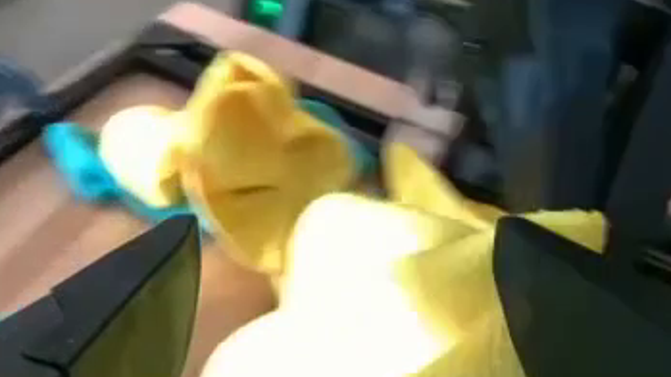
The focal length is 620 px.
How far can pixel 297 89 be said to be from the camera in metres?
0.678

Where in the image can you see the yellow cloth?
(333, 308)

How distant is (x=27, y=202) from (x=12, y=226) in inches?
1.02

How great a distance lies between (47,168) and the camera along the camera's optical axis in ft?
1.677

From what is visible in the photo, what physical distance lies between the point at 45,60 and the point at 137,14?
1.713ft

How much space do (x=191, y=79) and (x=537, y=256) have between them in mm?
593

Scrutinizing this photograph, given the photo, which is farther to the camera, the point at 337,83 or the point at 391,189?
the point at 337,83

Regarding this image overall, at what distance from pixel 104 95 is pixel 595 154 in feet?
1.854

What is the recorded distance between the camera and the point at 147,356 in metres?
0.080

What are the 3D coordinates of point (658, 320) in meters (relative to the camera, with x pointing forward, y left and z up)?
(0.072, -0.035, -0.014)

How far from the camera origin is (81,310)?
0.070 metres

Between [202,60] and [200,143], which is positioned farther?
[202,60]

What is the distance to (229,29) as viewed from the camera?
760mm

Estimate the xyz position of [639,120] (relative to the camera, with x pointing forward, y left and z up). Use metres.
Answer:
(0.123, -0.058, 0.013)

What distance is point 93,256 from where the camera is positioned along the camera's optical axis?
1.501ft

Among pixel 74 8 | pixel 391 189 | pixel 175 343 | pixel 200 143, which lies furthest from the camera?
pixel 74 8

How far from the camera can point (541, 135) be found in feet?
0.400

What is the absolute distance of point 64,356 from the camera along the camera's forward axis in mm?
61
